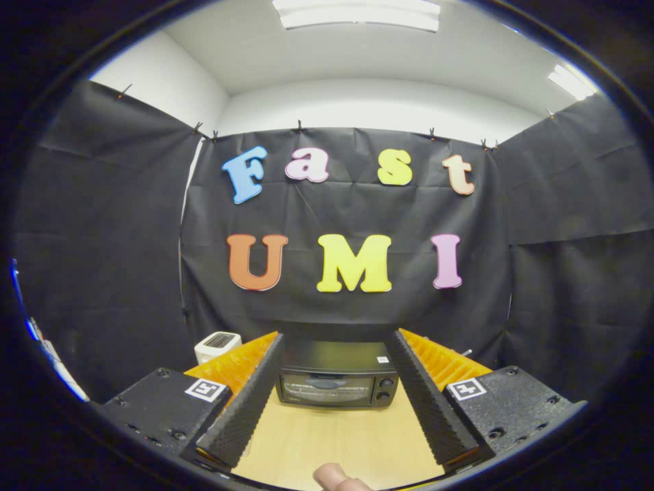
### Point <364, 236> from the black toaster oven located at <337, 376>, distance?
71.5 cm

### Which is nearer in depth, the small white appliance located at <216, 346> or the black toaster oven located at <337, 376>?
The black toaster oven

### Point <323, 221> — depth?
104.3 cm

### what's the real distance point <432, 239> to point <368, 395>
82.6 cm

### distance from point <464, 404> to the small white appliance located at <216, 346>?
75.9 cm

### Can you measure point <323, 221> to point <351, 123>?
81.8 cm

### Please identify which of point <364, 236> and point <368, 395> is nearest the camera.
Point <368, 395>

